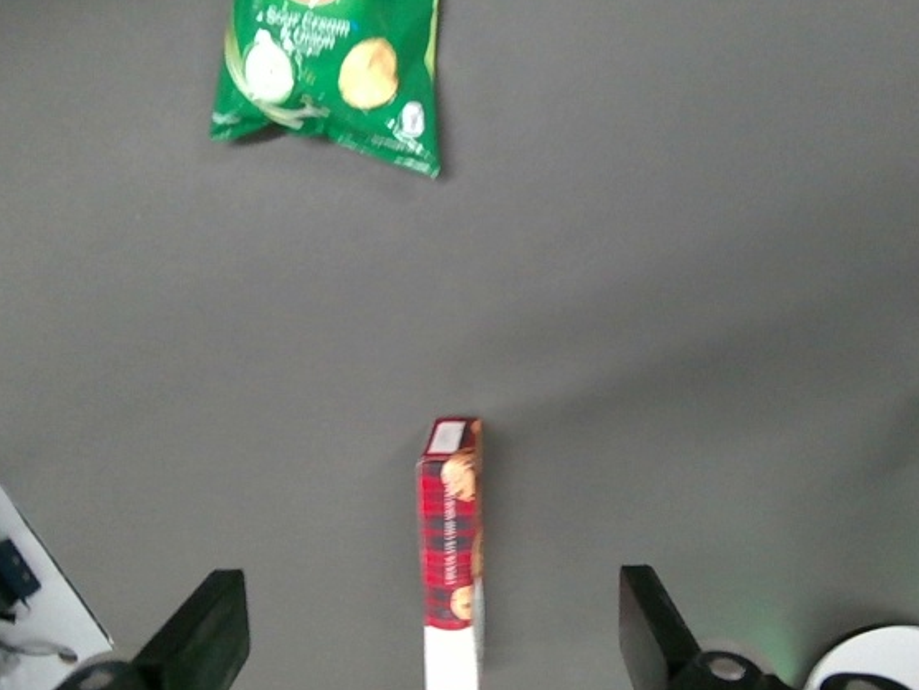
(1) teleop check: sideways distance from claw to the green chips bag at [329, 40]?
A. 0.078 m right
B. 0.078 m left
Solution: B. 0.078 m left
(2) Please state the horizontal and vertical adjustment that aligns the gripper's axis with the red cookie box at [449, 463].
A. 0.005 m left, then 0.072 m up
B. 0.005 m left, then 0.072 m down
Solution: B. 0.005 m left, then 0.072 m down
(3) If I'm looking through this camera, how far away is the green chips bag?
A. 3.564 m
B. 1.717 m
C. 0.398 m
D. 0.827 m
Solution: C. 0.398 m
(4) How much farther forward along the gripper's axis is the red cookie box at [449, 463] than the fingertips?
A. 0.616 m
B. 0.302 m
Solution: B. 0.302 m
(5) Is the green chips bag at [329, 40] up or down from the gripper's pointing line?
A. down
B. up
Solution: B. up
